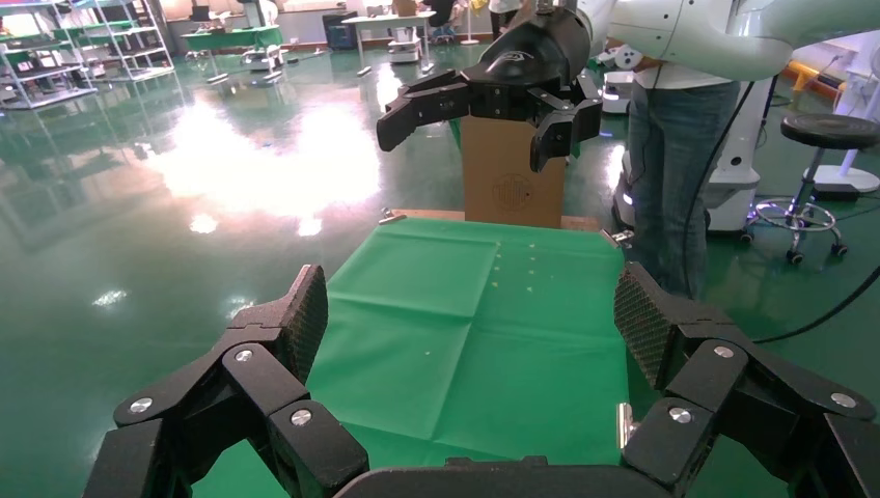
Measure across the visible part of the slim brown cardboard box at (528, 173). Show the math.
Real size ≈ 37.2 cm
Endpoints: (463, 168), (564, 176)
Size in the image = sqrt((564 - 463)^2 + (176 - 168)^2) = 101 px
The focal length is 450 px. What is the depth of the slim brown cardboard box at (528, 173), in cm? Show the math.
Distance from the camera = focal length * real size / size in the image = 450 * 37.2 / 101 = 165.7 cm
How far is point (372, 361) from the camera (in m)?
0.754
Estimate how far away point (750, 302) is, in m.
1.736
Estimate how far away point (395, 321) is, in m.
0.839
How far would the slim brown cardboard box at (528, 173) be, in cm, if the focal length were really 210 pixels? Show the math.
Distance from the camera = focal length * real size / size in the image = 210 * 37.2 / 101 = 77.3 cm
